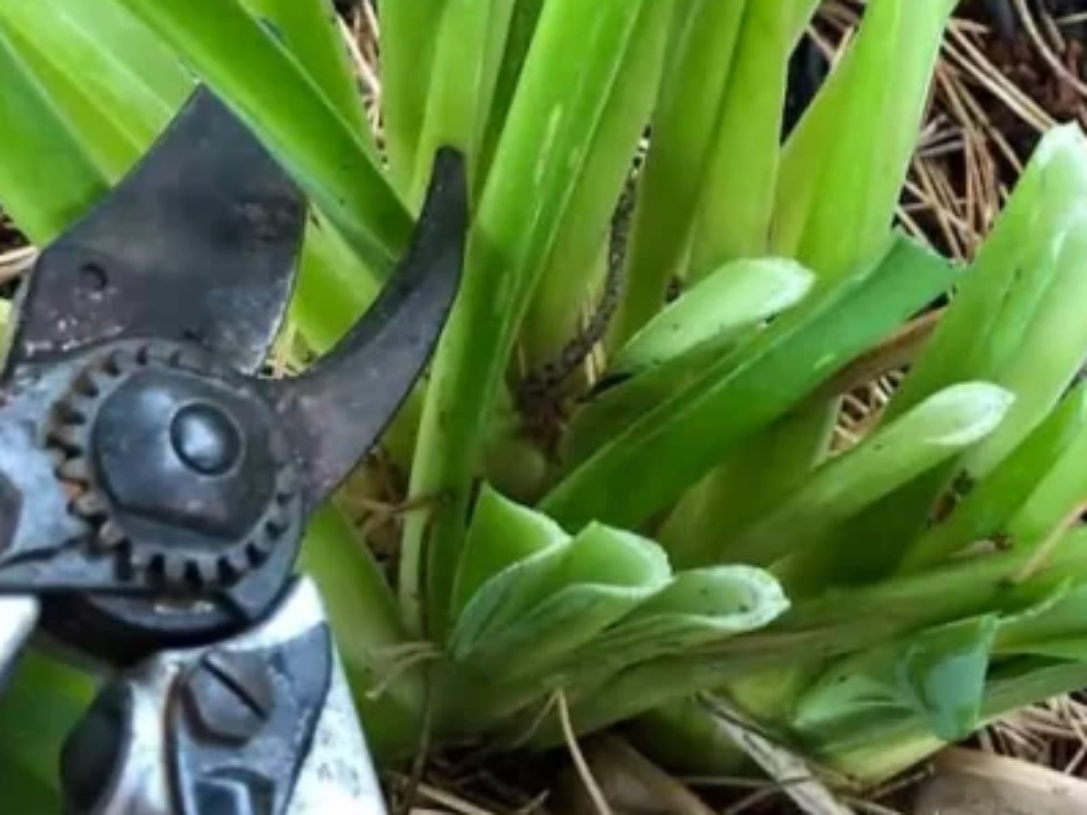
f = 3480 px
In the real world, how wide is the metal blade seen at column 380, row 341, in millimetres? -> 12 millimetres
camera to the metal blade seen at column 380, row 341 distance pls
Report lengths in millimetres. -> 482 millimetres
